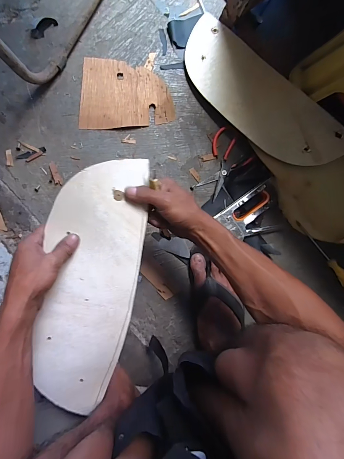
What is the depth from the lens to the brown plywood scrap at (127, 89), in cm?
60.3
